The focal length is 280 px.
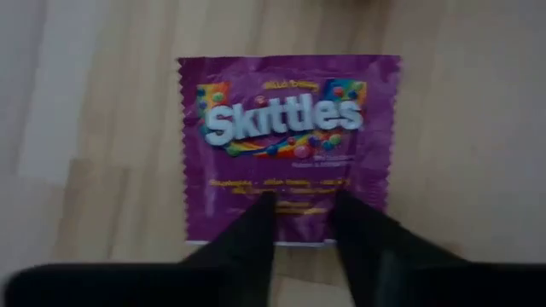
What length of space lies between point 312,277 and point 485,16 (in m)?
0.107

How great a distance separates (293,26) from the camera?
0.096 meters

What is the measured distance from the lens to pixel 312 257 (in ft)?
0.319

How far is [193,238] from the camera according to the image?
0.326 feet

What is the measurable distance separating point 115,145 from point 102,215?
2.7 centimetres

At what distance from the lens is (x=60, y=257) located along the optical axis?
0.345 ft

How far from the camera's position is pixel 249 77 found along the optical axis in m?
0.093

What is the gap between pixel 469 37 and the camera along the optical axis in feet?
0.303

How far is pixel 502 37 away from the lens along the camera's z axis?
9.2 cm

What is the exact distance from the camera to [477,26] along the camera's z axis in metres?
0.092

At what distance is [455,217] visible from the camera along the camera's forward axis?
0.095 metres

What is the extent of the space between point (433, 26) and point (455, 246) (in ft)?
0.249

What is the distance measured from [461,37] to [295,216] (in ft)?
0.271

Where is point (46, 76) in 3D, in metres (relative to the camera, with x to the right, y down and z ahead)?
(-0.086, -0.030, 0.103)

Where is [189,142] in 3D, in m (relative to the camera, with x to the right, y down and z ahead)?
(-0.030, -0.005, 0.097)

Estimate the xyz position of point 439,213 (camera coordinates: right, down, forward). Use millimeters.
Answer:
(57, 20, 95)

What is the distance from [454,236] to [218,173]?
85mm

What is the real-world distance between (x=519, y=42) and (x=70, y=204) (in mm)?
170
